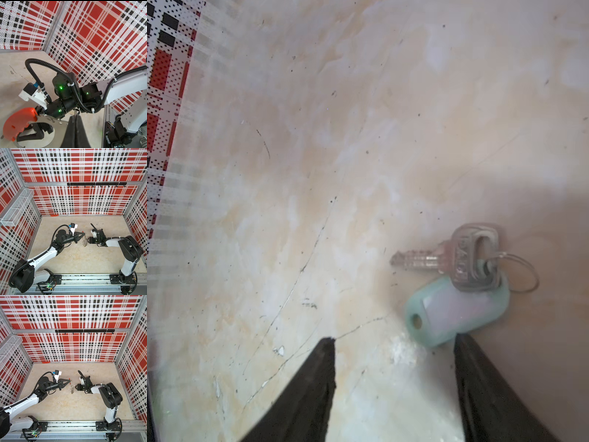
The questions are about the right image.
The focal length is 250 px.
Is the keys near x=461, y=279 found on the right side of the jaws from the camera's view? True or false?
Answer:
true
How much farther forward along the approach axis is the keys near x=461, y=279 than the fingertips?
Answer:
about 0.7 in
